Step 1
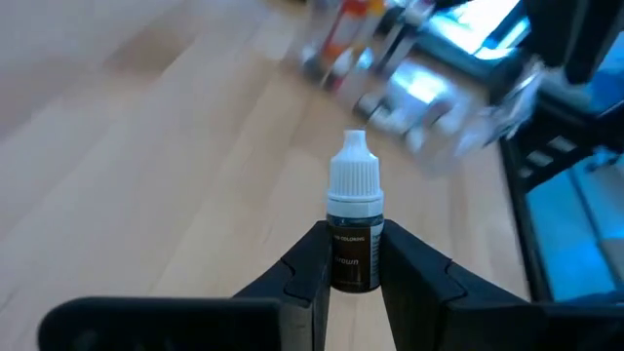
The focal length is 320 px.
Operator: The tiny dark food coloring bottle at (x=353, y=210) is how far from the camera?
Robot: 91 millimetres
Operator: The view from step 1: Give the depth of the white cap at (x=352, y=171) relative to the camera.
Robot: 92 millimetres
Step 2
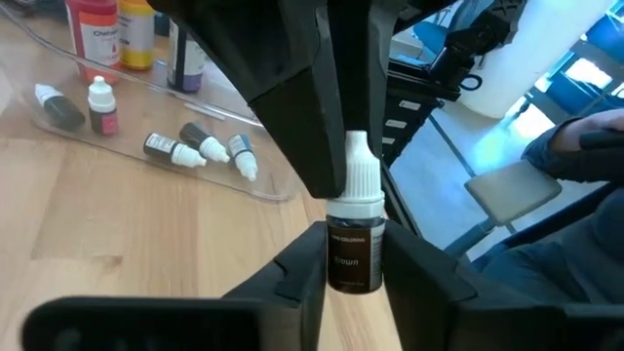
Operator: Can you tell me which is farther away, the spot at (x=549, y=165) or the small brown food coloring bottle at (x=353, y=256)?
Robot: the spot at (x=549, y=165)
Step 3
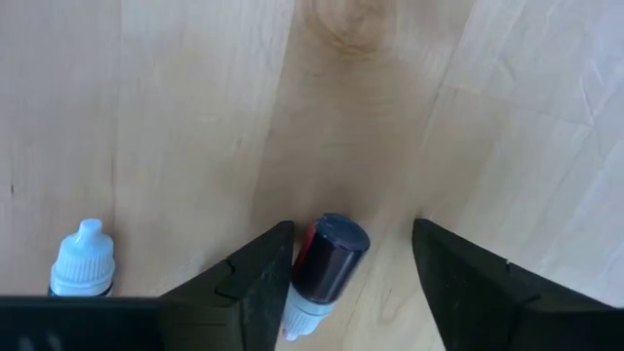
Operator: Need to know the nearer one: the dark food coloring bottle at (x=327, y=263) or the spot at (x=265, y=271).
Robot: the spot at (x=265, y=271)
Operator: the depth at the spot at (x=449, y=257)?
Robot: 77 millimetres
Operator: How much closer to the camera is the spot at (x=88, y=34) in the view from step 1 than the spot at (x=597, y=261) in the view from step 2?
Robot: 198 millimetres
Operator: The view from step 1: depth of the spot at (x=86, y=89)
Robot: 266 millimetres
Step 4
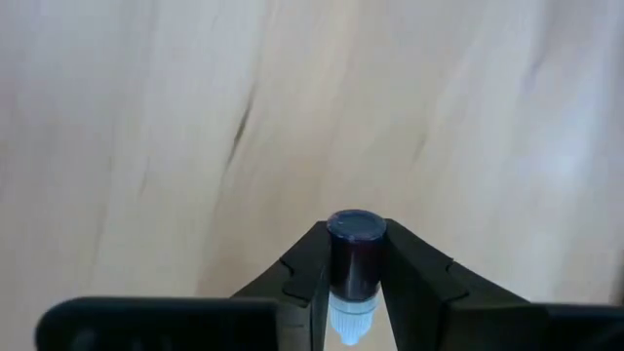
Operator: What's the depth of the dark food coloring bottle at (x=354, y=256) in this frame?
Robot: 88 millimetres
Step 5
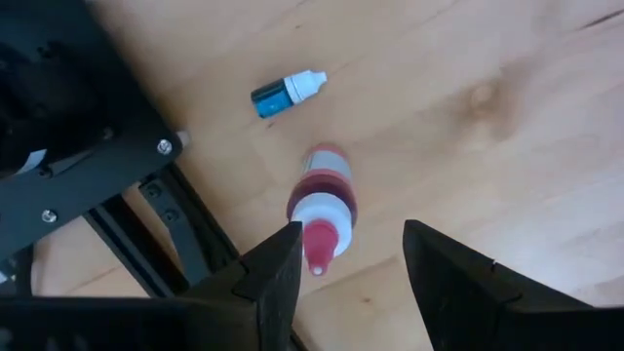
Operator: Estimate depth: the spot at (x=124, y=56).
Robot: 203 millimetres
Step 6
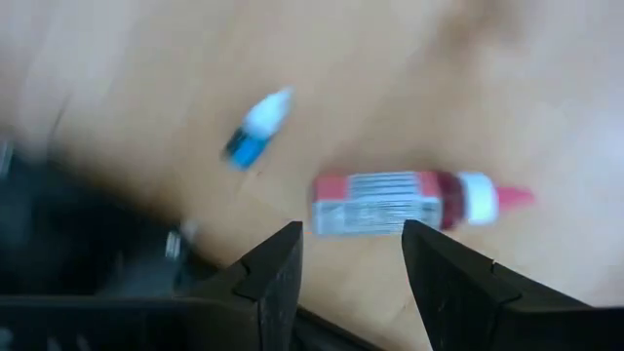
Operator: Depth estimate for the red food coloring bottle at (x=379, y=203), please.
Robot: 171 millimetres
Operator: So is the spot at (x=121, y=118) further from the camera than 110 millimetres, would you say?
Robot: yes
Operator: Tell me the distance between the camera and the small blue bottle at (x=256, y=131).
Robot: 177 millimetres
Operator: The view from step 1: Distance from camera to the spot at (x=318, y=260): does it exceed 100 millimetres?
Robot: no
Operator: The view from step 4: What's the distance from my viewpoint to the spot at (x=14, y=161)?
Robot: 139 millimetres
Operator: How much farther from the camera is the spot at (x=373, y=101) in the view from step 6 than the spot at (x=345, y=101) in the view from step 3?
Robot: 86 millimetres
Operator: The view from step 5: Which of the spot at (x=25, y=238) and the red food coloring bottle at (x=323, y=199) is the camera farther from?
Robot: the spot at (x=25, y=238)
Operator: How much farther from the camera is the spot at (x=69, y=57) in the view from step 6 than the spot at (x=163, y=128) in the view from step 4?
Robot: 29 millimetres
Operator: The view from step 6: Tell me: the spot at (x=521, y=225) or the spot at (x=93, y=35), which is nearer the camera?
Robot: the spot at (x=93, y=35)
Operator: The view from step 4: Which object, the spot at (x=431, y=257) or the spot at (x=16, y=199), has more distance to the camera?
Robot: the spot at (x=16, y=199)
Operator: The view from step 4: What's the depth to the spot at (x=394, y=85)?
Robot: 164 millimetres
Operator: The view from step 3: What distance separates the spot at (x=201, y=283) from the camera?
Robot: 62 millimetres
